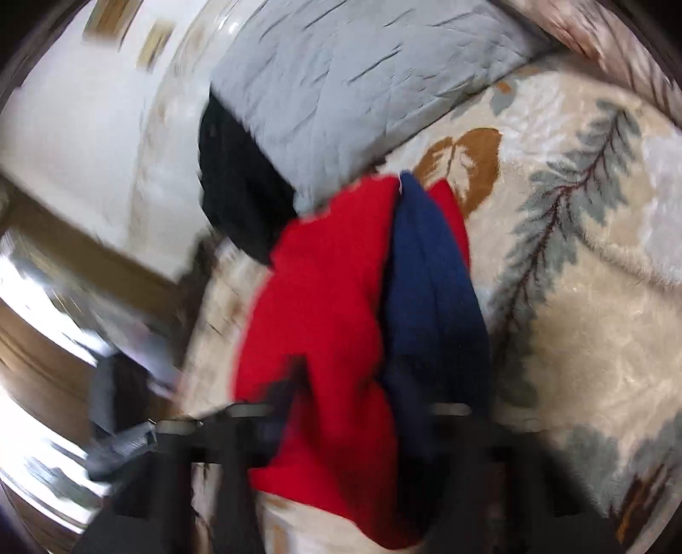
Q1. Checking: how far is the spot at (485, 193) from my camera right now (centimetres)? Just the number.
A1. 16.3

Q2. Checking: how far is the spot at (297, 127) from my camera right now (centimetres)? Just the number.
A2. 29.9

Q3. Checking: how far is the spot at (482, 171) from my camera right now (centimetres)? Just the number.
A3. 17.1

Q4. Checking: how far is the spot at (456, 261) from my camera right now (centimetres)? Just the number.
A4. 14.4

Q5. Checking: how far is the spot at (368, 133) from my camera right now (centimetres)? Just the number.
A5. 27.6

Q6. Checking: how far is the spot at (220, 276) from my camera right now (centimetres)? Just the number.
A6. 68.6

